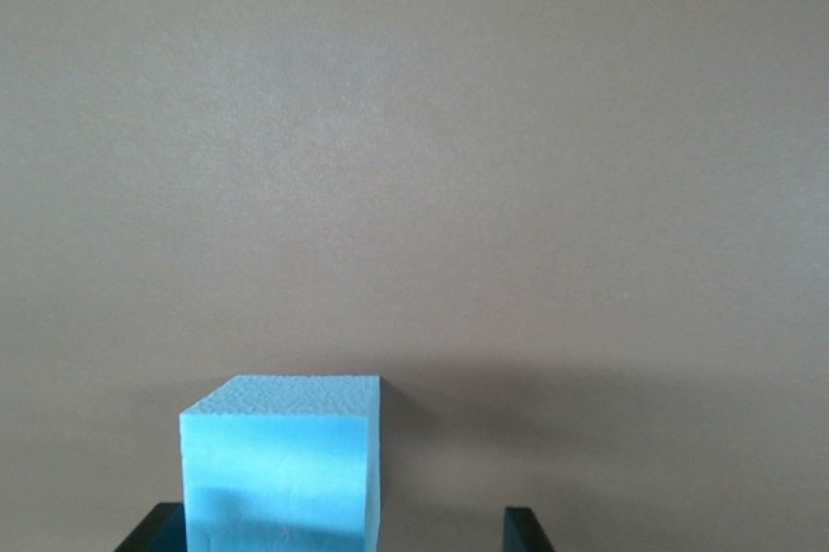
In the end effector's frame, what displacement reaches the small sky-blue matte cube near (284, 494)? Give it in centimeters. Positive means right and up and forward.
-1.8, 1.0, -0.6
